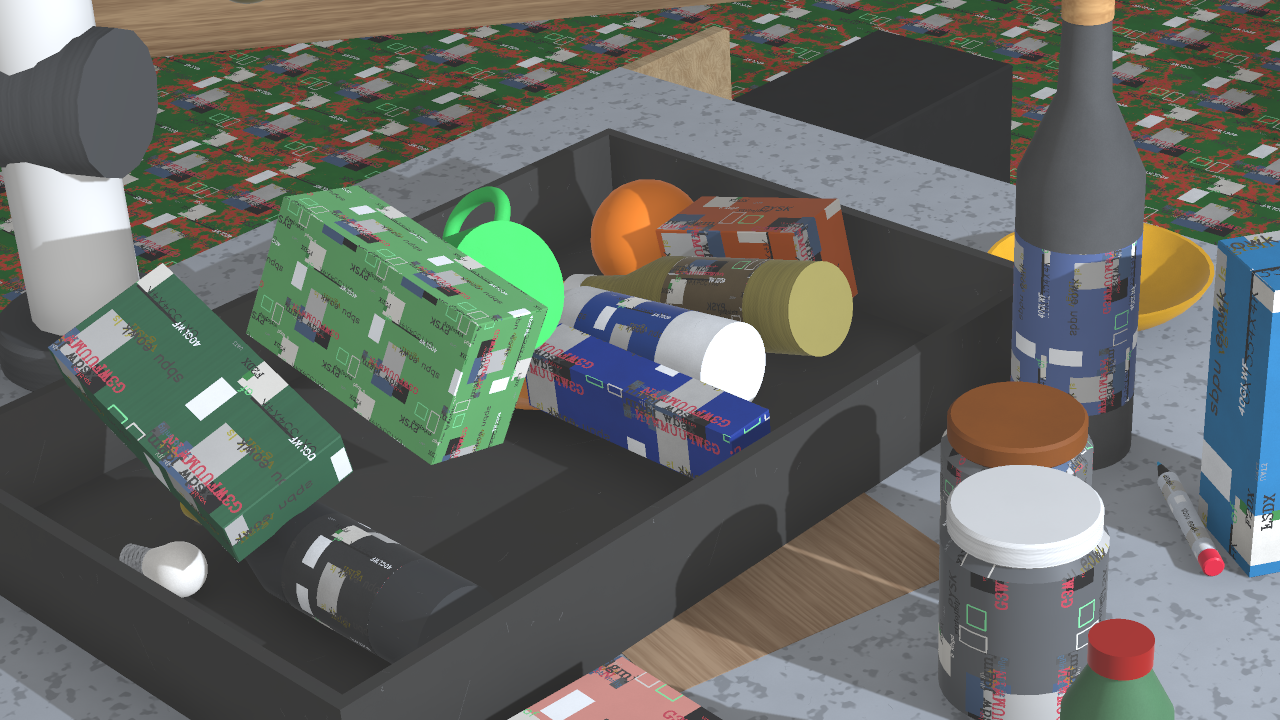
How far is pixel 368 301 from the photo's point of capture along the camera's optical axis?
136.6 centimetres

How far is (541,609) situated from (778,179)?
689mm

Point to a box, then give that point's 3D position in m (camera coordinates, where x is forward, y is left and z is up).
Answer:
(640, 403), at (1.411, 0.000, -0.026)

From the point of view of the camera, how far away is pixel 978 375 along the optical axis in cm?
148.4

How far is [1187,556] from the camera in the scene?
4.424ft

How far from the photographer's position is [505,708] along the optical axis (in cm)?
123.3

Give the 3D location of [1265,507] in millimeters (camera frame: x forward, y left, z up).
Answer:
(1304, -352, -83)

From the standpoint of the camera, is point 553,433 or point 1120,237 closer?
point 1120,237

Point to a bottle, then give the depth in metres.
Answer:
(1081, 239), 1.359 metres

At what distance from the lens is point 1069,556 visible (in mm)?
1164

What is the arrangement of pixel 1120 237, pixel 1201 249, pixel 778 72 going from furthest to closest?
pixel 778 72
pixel 1201 249
pixel 1120 237

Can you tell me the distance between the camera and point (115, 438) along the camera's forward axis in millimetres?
1489

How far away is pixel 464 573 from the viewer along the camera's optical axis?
4.486 ft

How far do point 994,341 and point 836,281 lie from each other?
112 mm

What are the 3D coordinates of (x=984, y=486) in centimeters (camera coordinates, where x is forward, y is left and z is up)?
(120.8, -17.9, -6.6)

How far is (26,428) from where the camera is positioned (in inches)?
56.50

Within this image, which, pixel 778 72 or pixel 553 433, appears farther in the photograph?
pixel 778 72

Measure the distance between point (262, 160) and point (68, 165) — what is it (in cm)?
265.1

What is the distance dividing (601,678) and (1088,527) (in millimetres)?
268
